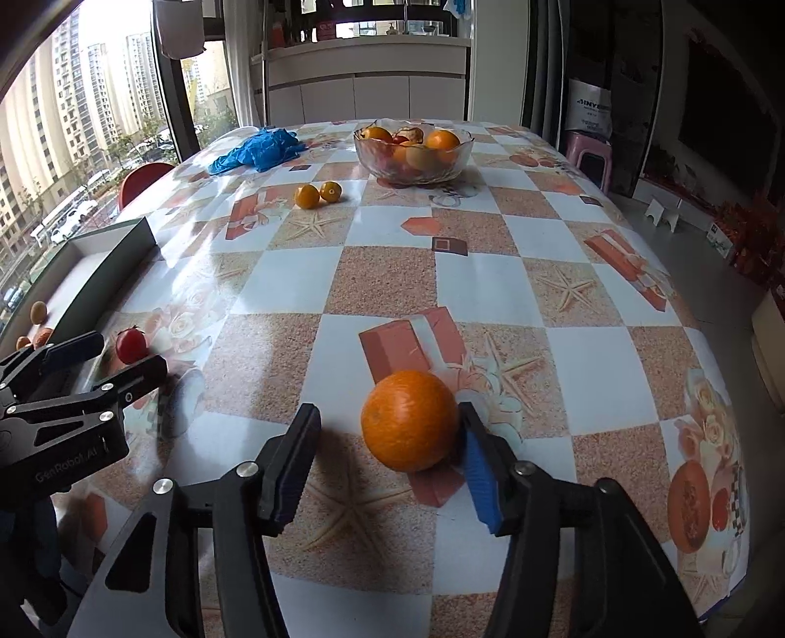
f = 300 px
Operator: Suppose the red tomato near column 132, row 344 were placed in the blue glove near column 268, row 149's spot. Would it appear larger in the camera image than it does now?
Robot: no
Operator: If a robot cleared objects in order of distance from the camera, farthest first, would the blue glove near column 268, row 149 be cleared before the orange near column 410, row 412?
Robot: yes
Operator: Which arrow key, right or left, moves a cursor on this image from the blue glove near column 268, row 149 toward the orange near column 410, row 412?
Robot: right
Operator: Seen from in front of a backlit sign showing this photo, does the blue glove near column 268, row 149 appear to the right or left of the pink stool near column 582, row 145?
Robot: left
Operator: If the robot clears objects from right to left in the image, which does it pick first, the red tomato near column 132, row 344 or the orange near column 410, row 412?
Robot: the orange
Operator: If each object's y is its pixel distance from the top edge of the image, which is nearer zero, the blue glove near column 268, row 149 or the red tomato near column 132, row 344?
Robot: the blue glove
